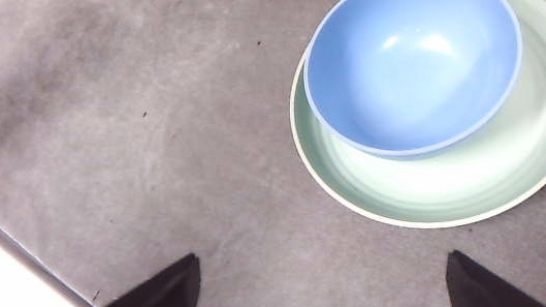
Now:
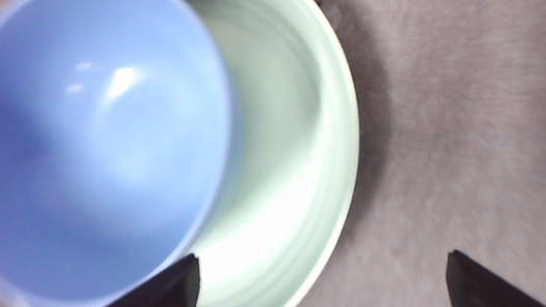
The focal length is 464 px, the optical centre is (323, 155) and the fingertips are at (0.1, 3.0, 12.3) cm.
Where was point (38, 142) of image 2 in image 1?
[343, 65]
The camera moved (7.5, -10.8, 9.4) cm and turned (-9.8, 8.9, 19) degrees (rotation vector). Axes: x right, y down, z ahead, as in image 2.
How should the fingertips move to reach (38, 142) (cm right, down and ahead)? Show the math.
Same point in image 1: (343, 65)
Lens distortion: small
With the camera's turn undone = (343, 65) rotated by (9.8, -8.9, -19) degrees = (225, -11)
Shift in x = 225 - 38 = 187 px
Pixels from centre = 225 - 323 = -98 px
Depth = (focal length * move right - pixels from centre * move ahead) / shift = (464 * 7.5 - (-98) * 9.4) / 187 = (3480 - (-921.2)) / 187 = 4401.2 / 187 = 23.5 cm
Right of the camera = (x - centre x) * depth / focal length = (38 - 323) * 23.5 / 464 = -14.4 cm
Down from the camera = (y - centre y) * depth / focal length = (142 - 155) * 23.5 / 464 = -0.7 cm
Offset = (right, down, depth) - fingertips = (-14.4, -0.7, 23.5) - (0.1, 3.0, 12.3) = (-14.5, -3.7, 11.2) cm
If I closed now, would that point be between the fingertips? no
